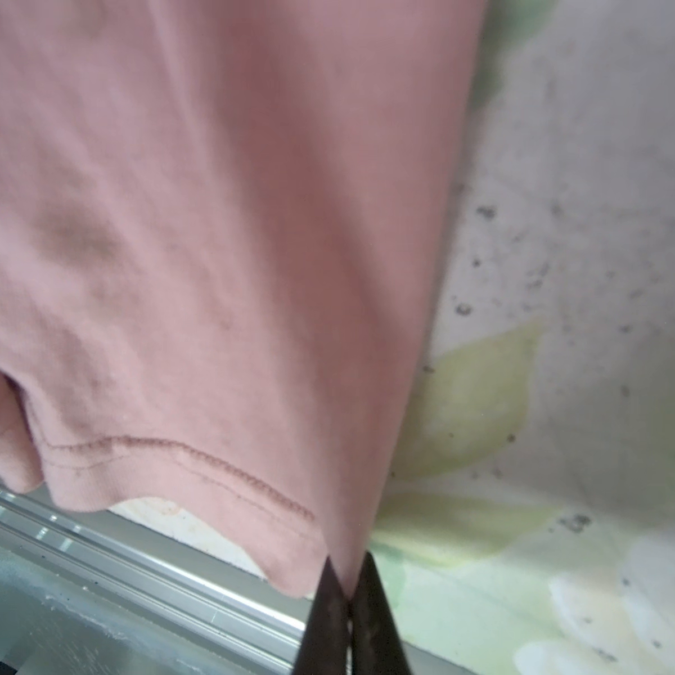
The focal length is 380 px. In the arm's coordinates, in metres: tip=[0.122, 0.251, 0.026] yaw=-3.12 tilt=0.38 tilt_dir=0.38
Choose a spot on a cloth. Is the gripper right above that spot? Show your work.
Cloth: at (132, 198)
Going straight down, the gripper lands at: (361, 524)
Offset right in the image ≈ -0.040 m
Offset up in the image ≈ 0.079 m
Image right, in the arm's axes = (cos(yaw), sin(yaw)) = (cos(-3.12), sin(-3.12)) = (-1.000, -0.022)
Image up, in the arm's axes = (-sin(yaw), cos(yaw)) = (0.022, -1.000)
Move = offset right × image right + offset up × image up = -0.040 × (-1.000, -0.022) + 0.079 × (0.022, -1.000) = (0.042, -0.078) m
New position = tip + move = (0.122, 0.251) + (0.042, -0.078) = (0.164, 0.173) m
Length of the move = √(0.042² + (-0.078)²) = 0.089 m
Lined up (within 0.02 m)? 0.089 ≥ 0.02, so no
